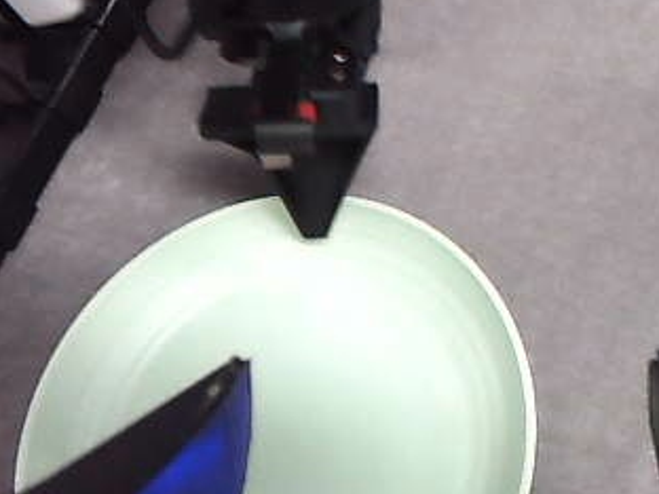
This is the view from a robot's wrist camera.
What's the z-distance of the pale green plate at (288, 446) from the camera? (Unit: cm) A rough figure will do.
about 40 cm
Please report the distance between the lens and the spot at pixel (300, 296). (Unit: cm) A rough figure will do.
about 42 cm
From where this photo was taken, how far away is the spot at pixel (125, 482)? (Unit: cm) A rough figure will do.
about 10 cm
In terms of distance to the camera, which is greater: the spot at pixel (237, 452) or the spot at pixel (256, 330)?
the spot at pixel (256, 330)
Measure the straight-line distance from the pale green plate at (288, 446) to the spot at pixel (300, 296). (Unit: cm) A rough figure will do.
about 6 cm
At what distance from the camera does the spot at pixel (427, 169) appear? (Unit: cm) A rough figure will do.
about 43 cm
